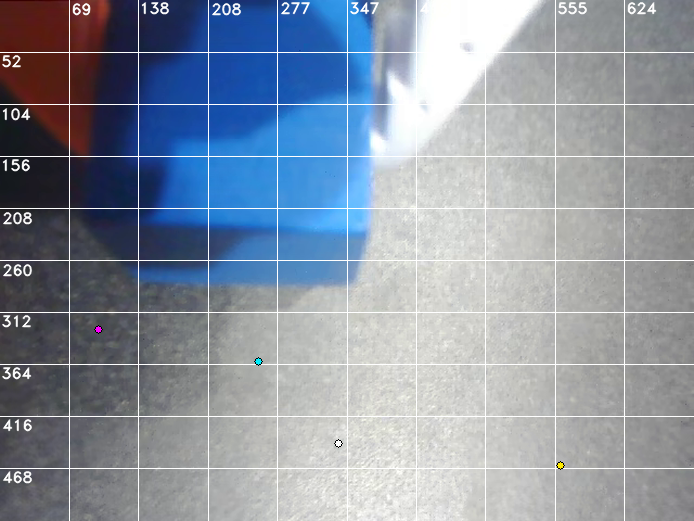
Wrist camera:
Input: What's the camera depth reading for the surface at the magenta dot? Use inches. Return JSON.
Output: {"estimate_in": 6}
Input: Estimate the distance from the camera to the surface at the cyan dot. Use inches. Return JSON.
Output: {"estimate_in": 6}
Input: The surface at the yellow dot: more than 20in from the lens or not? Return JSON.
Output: {"estimate": false}
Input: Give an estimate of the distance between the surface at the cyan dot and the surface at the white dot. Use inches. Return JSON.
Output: {"estimate_in": 1}
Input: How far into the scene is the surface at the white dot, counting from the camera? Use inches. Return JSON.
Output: {"estimate_in": 6}
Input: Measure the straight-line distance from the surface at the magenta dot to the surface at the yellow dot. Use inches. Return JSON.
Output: {"estimate_in": 4}
